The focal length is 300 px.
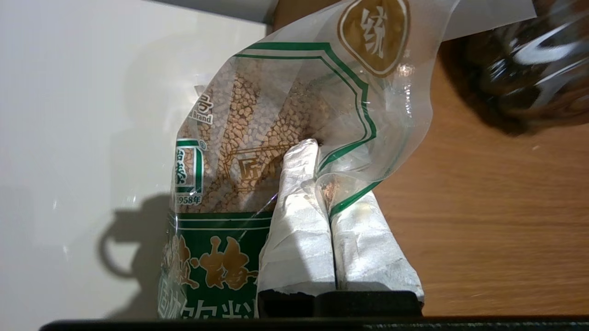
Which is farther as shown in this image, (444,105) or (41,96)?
(41,96)

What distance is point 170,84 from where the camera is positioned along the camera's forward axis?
0.854 ft

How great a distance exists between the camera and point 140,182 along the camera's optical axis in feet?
0.781

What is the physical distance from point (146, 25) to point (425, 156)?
0.260m

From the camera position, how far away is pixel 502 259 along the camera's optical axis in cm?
14.9

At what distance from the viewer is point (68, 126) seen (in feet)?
0.747

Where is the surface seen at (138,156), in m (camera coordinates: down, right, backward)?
(-0.009, -0.129, -0.241)

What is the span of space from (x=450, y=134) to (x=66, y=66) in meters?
0.285

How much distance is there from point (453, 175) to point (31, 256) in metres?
0.279

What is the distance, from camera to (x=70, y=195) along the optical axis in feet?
0.723

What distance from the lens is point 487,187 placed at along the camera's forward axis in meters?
0.154

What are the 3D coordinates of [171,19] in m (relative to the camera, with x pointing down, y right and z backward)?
(-0.138, -0.116, -0.271)

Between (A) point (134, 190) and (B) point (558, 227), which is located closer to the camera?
(B) point (558, 227)

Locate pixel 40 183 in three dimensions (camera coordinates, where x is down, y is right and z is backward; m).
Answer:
(0.011, -0.190, -0.216)

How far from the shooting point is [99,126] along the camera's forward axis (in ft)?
0.772

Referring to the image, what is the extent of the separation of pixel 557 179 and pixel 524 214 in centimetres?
3.9

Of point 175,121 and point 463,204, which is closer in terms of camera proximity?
point 463,204

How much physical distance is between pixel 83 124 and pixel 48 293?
126 mm

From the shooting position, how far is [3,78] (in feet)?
0.720

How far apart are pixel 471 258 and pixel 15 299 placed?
0.287 m

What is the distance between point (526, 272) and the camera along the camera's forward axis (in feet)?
0.503
